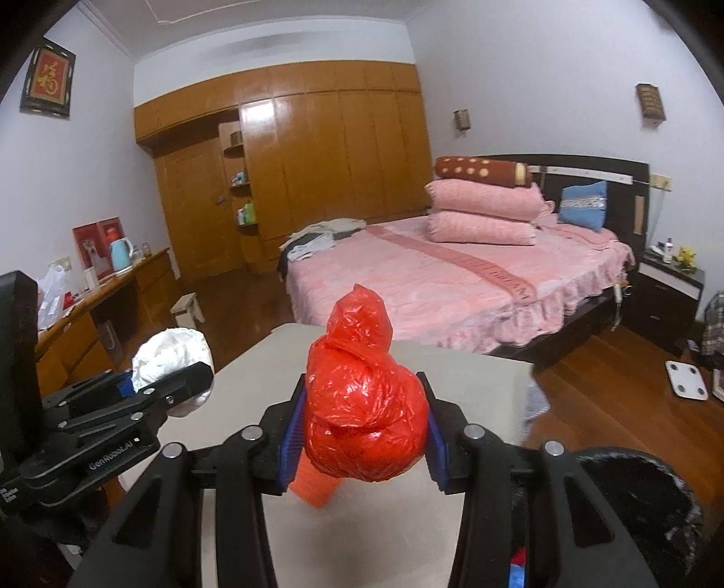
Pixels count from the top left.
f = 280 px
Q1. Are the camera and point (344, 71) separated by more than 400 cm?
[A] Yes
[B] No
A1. [B] No

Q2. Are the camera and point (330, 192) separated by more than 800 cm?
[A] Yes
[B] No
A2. [B] No

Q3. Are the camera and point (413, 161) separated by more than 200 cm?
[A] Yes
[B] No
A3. [A] Yes

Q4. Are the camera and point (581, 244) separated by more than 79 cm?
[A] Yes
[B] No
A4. [A] Yes

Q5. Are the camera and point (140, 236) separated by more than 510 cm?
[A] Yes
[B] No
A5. [B] No

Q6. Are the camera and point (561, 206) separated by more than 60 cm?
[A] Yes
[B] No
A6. [A] Yes

